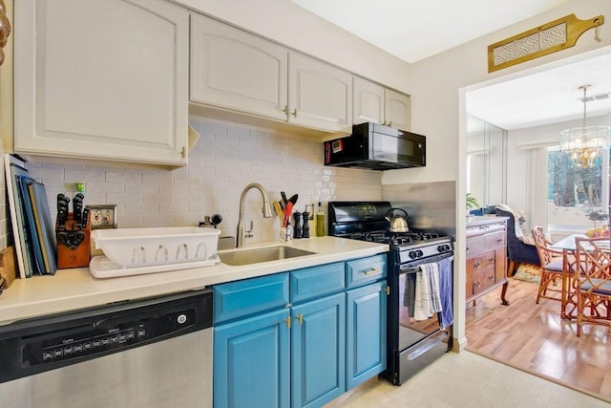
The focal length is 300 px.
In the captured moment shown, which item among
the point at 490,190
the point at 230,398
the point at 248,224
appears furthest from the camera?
the point at 490,190

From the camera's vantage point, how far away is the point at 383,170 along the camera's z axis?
287 cm

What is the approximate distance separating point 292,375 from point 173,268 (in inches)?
31.1

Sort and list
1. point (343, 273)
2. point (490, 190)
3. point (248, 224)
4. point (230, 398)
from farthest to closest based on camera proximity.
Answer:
point (490, 190)
point (248, 224)
point (343, 273)
point (230, 398)

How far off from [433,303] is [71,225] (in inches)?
83.9

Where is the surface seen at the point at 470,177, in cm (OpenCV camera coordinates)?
(302, -49, 554)

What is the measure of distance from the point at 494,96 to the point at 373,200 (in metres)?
2.36

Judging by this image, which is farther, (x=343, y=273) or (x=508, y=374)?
(x=508, y=374)

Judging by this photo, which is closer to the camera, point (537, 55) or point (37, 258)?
point (37, 258)

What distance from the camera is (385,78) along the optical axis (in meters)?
2.44

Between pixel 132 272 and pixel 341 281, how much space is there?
1034 millimetres

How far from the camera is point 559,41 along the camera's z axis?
1.89 metres

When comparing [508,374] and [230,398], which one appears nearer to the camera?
[230,398]

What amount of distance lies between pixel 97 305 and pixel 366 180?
2.25 meters

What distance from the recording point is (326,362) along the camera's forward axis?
164 centimetres

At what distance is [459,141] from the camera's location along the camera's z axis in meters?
2.38

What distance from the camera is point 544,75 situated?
3.17 meters

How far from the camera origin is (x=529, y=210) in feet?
17.9

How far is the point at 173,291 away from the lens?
113cm

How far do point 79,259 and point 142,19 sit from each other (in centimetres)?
110

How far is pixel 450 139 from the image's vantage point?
244cm

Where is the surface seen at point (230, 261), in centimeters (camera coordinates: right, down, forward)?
(-44, 33, 176)

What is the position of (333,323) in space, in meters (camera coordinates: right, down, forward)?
(0.16, 0.66, 1.67)
